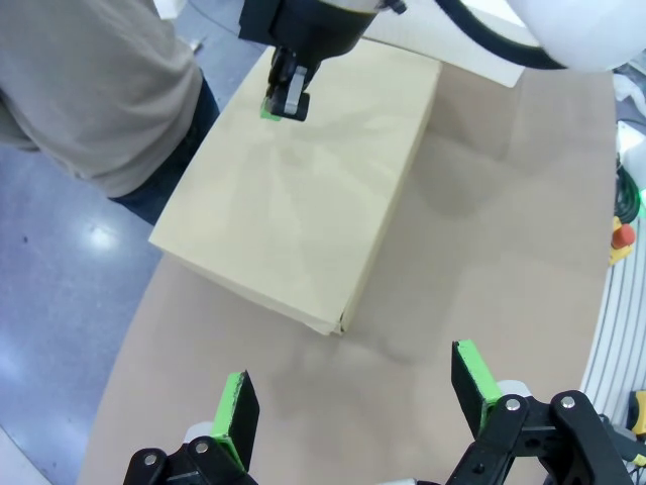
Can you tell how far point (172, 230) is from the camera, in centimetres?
35.9 cm.
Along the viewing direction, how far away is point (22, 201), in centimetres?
168.4 cm.
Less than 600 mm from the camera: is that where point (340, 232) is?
Yes.
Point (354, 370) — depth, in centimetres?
42.1 cm.
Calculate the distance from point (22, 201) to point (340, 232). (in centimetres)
232.0 cm.
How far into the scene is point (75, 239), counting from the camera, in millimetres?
1560 mm.
